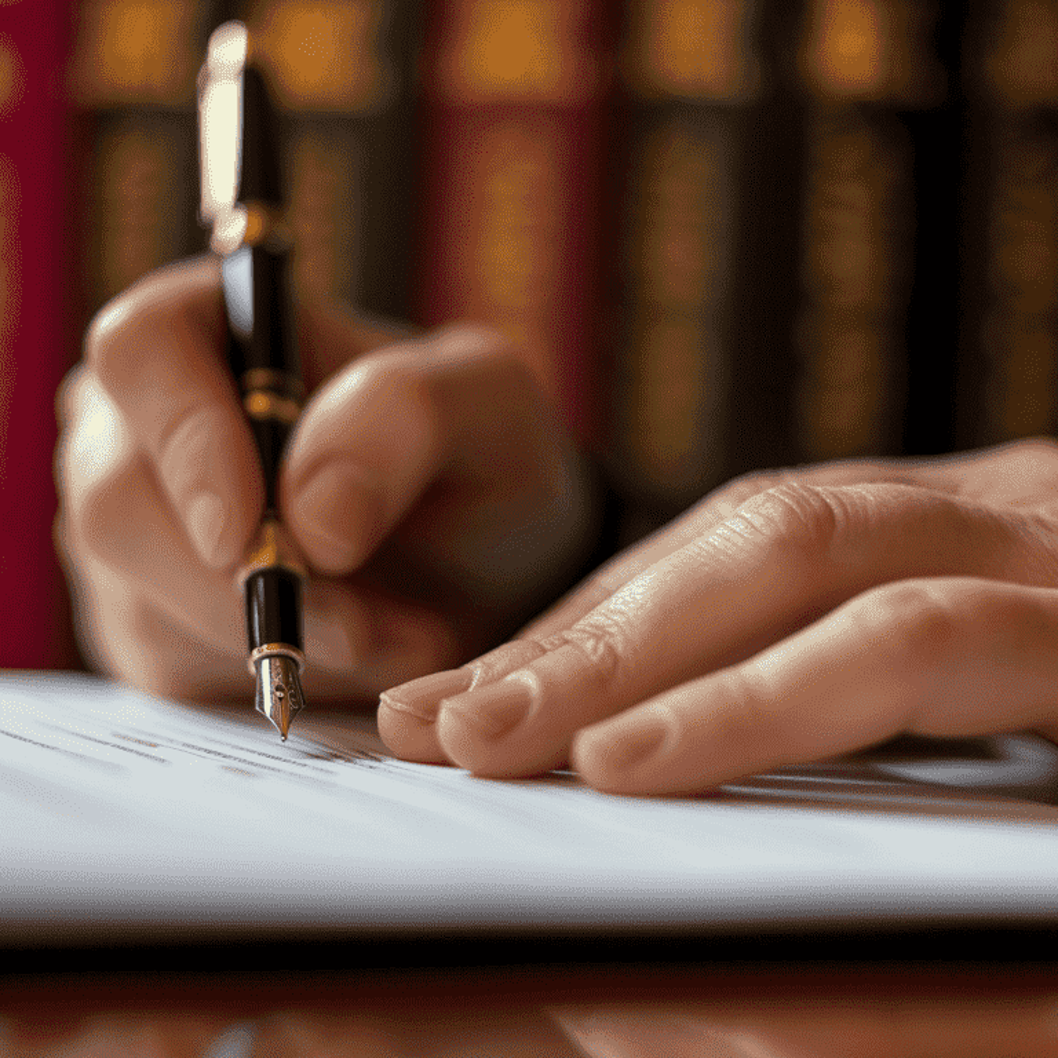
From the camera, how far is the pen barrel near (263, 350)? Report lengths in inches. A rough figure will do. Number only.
12

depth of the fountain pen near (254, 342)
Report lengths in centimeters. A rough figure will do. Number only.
30

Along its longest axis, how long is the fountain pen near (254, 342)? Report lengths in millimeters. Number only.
137

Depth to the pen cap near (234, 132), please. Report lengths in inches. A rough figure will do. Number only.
12

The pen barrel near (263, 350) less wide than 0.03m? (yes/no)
yes

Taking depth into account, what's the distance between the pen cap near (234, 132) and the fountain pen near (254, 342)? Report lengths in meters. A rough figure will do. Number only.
0.04

